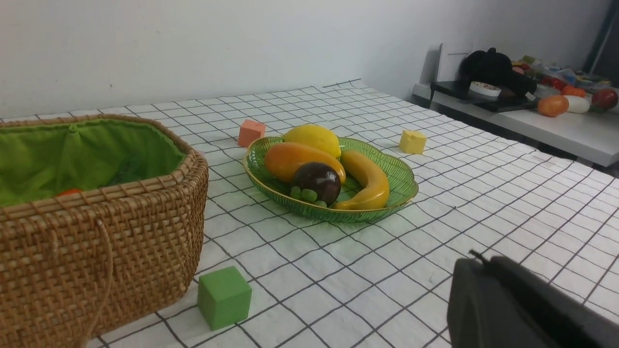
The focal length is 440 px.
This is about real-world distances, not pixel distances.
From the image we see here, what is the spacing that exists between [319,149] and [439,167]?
29.8 cm

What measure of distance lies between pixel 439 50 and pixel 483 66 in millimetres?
160

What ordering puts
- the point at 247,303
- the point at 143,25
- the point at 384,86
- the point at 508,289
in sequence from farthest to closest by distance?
1. the point at 384,86
2. the point at 143,25
3. the point at 247,303
4. the point at 508,289

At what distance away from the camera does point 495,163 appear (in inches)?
34.73

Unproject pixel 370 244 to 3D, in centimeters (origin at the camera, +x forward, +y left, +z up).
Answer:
(54.5, -7.1, -8.1)

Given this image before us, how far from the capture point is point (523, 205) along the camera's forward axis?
71.9 cm

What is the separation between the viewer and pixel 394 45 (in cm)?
129.0

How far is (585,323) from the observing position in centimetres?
8.7

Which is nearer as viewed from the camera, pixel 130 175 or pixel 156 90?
pixel 130 175

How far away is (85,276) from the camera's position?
31.7 centimetres

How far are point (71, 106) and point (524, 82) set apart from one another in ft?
4.269

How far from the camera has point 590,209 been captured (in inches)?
29.28

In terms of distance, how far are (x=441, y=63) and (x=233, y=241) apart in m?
1.194

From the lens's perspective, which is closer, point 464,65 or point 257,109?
point 257,109

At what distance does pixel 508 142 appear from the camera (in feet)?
3.324

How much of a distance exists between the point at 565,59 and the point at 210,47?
6.882ft

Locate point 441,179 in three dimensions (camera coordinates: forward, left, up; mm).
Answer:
(767, -225, 1)

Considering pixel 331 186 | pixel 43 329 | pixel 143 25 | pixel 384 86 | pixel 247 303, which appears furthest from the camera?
pixel 384 86

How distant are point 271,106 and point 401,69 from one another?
22.49 inches

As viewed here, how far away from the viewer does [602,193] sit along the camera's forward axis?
0.822 metres

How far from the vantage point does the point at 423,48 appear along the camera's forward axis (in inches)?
54.79

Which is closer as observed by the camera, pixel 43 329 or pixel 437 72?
pixel 43 329

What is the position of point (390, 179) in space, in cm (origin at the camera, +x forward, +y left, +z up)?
(64.9, -11.6, 0.0)
